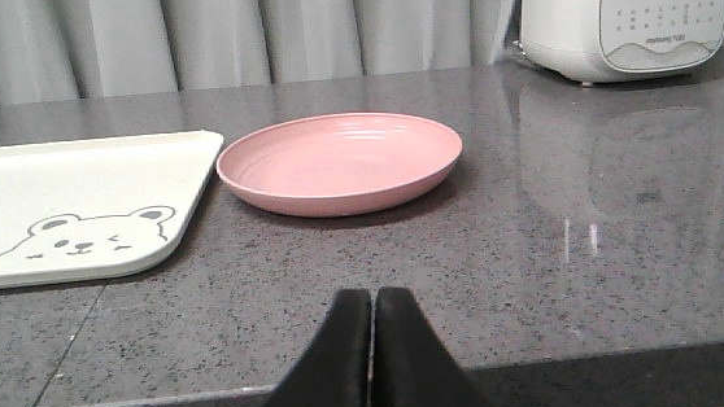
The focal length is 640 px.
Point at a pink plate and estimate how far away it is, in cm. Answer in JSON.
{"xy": [336, 163], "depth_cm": 55.5}
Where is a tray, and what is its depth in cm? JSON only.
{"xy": [84, 209], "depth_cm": 50.1}
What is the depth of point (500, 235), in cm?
42.7
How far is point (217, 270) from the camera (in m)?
0.41
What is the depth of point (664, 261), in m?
0.38
